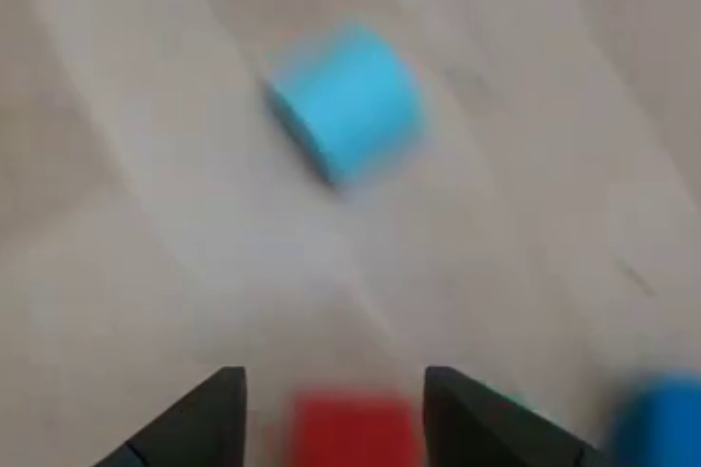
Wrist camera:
### After swapping the positions of the blue cube at [698, 431] and the red block at [356, 454] in an editor, which side of the blue cube at [698, 431] is the red block at [356, 454] on, left or right?
Right.

### When the red block at [356, 454] is pulled away from the blue cube at [698, 431], which side of the red block at [356, 454] goes first, left or right?
Left.

